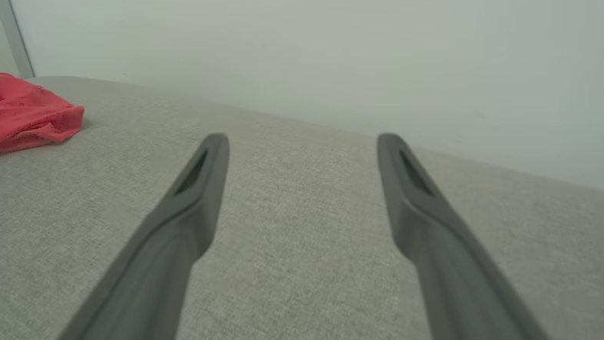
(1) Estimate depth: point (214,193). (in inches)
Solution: around 3.6 inches
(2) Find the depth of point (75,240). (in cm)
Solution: around 24.5 centimeters
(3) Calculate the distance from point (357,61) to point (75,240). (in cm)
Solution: around 39.7 centimeters
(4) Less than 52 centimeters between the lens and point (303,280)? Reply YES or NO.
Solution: YES
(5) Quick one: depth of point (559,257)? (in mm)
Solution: around 237 millimeters
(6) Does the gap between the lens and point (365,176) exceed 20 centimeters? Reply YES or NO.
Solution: YES
